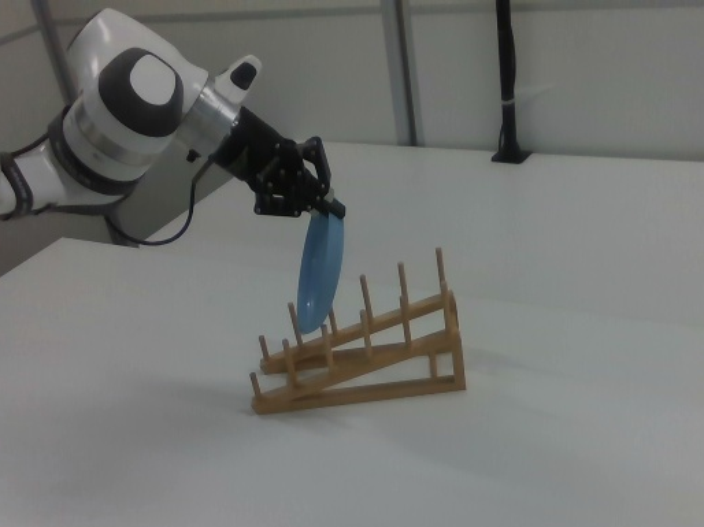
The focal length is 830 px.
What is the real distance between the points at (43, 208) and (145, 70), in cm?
17.8
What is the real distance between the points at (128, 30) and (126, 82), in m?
0.097
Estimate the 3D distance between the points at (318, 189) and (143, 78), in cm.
26.0
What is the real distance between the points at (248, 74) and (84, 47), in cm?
18.0
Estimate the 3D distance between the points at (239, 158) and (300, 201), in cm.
10.4
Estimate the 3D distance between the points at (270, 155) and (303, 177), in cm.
5.1
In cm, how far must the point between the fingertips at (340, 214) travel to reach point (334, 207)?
1.9
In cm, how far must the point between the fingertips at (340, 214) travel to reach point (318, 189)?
5.1
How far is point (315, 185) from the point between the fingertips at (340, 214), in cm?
5.2
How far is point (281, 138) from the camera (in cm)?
99.1
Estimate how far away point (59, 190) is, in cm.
86.9
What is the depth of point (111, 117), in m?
0.824
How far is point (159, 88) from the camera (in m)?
0.854
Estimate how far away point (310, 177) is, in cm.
103.1
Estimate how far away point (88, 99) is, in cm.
83.5
